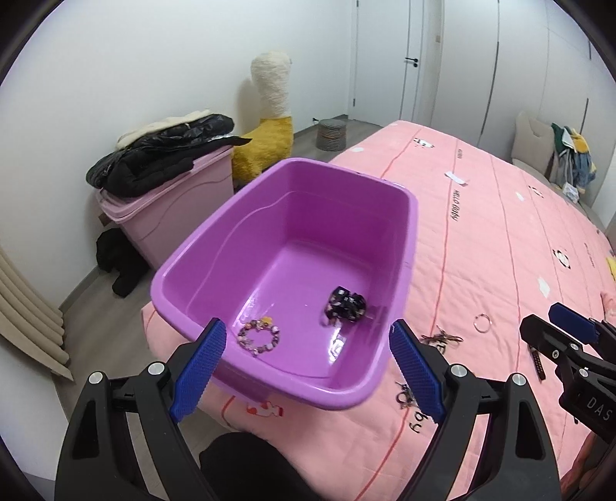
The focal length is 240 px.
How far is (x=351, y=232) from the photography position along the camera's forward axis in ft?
1.523

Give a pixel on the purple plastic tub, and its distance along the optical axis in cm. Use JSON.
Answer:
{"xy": [215, 247], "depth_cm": 30.2}

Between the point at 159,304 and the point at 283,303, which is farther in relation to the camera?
the point at 283,303

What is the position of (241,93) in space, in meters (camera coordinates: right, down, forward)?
(-0.495, -1.216, 1.390)

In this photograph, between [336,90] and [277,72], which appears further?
[336,90]

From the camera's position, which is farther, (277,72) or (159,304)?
(277,72)

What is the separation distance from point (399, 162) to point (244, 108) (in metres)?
1.321

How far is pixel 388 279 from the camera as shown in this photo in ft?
1.010

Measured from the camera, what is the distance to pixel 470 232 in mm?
574

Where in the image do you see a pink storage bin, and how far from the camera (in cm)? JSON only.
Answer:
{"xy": [169, 219], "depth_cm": 91.0}

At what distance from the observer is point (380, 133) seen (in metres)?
1.082

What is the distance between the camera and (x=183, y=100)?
3.472ft

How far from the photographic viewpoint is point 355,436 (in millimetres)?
271

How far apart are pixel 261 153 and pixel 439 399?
1526 millimetres

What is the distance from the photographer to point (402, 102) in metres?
2.222

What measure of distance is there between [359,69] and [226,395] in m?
3.256

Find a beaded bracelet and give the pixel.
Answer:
[259, 336]

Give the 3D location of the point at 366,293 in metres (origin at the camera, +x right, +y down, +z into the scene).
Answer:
(0.111, 0.067, 0.439)

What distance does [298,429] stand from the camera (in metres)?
0.274

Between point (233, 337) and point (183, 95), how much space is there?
4.753 feet
